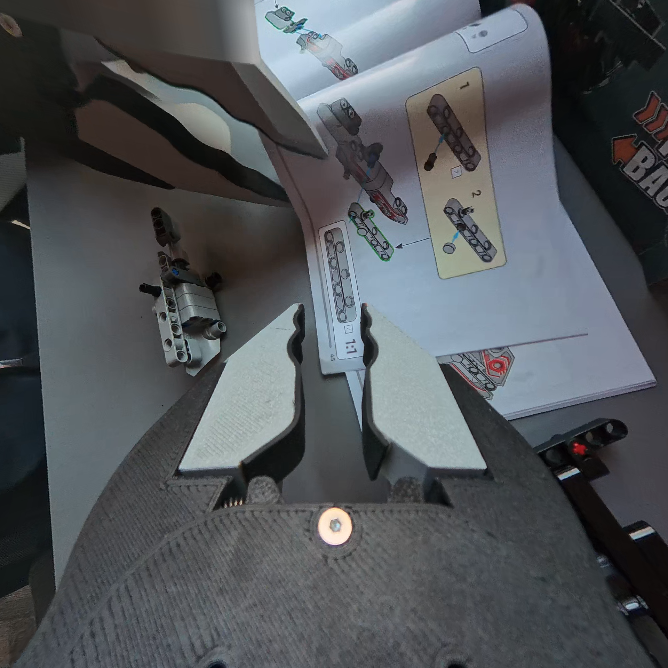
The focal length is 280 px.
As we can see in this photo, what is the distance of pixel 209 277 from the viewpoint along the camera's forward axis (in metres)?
0.180

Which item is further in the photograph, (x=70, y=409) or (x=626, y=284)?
(x=70, y=409)

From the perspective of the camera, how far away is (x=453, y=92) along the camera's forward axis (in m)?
0.128

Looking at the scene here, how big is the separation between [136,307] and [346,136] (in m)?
0.180

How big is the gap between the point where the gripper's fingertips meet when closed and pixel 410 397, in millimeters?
82

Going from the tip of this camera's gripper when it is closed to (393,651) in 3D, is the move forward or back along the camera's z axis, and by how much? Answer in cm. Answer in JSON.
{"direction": "back", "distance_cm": 11.5}

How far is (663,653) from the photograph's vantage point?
4.05 inches

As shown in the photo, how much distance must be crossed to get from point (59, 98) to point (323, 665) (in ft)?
0.648

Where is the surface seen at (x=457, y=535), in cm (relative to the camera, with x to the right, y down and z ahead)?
(2.2, 3.5, 4.9)

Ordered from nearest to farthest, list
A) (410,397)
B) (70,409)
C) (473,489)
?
(473,489), (410,397), (70,409)

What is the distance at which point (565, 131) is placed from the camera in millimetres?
135

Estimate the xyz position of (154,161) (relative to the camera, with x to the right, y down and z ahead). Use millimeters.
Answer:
(-87, -84, 136)

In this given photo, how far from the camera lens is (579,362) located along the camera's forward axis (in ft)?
0.414

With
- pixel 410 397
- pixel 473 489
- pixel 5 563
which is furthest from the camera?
pixel 5 563

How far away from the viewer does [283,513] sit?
0.052 meters

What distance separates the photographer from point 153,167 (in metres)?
0.139

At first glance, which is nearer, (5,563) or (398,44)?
(398,44)

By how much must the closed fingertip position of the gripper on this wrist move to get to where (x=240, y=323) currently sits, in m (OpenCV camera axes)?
(-0.059, 0.007, 0.025)

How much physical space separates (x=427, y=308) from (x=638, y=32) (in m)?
0.114

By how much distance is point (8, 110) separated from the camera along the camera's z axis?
118mm

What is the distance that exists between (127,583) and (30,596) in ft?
5.932

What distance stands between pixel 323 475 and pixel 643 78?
0.205m

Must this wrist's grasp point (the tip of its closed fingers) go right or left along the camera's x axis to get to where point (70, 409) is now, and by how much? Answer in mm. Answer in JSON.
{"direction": "left", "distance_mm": 192}

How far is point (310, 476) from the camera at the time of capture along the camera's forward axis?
15.2 centimetres

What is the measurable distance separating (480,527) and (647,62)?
6.02 inches

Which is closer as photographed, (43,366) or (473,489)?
(473,489)

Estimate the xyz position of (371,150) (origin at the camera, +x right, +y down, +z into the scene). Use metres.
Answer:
(0.019, -0.095, 0.145)
